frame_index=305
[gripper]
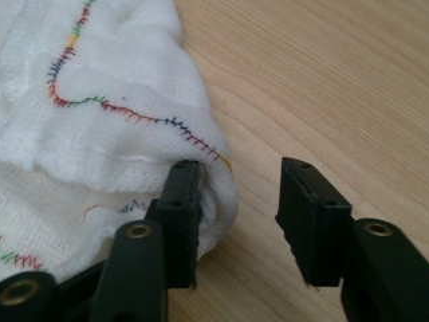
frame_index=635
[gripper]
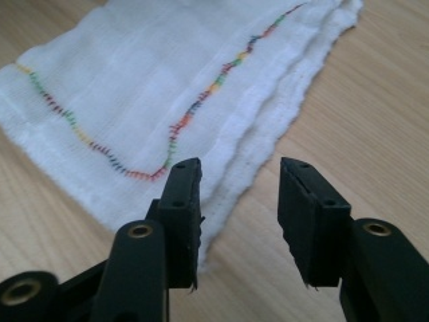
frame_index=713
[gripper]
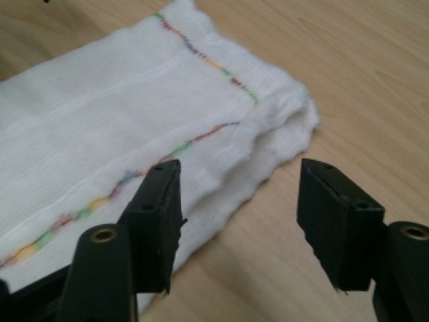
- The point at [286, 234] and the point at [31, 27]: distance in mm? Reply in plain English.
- The real-world distance between the point at [286, 234] and the point at [31, 27] is approximately 224 millimetres.
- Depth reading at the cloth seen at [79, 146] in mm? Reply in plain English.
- The picture puts the cloth seen at [79, 146] at a depth of 158 millimetres.
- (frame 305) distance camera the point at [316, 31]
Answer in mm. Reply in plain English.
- The point at [316, 31] has a depth from the camera of 186 millimetres.
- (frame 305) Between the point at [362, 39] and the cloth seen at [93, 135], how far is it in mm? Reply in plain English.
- The real-world distance between the cloth seen at [93, 135] and the point at [362, 39] is approximately 177 millimetres.
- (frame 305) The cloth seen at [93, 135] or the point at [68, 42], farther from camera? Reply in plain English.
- From the camera's viewpoint, the farther of the cloth seen at [93, 135] and the point at [68, 42] is the point at [68, 42].
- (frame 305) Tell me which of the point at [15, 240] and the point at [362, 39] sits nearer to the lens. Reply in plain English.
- Between the point at [15, 240] and the point at [362, 39], the one closer to the camera is the point at [15, 240].
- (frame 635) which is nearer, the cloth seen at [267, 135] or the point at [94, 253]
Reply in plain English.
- From the camera's viewpoint, the closer of the cloth seen at [267, 135] and the point at [94, 253] is the point at [94, 253].
